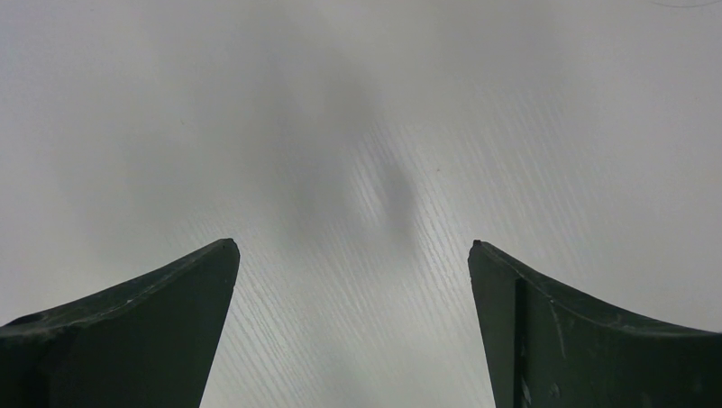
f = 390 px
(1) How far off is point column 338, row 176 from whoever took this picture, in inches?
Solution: 8.6 in
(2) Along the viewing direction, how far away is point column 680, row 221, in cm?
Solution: 23.0 cm
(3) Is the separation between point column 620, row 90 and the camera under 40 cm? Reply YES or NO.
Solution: YES
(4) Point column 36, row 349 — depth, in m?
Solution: 0.061 m
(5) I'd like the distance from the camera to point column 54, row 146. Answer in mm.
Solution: 209 mm
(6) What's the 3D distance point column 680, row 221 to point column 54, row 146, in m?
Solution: 0.364 m
